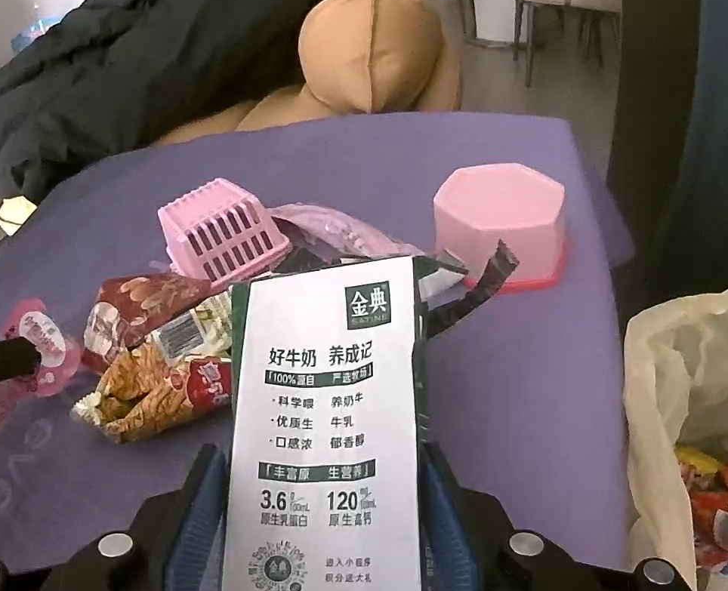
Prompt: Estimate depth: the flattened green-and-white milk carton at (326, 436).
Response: 11 centimetres.

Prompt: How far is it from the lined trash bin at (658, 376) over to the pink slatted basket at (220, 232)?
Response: 21 centimetres.

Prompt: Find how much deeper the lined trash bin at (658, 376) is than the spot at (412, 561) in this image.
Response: 7 centimetres.

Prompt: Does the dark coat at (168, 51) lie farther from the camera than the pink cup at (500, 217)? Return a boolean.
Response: True

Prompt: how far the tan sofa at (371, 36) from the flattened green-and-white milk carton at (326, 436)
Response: 40 centimetres.

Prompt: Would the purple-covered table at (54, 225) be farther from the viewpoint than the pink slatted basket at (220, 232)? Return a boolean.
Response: True

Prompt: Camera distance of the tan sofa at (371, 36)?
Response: 39 centimetres.

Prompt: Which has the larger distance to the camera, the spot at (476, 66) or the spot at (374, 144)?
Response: The spot at (476, 66).

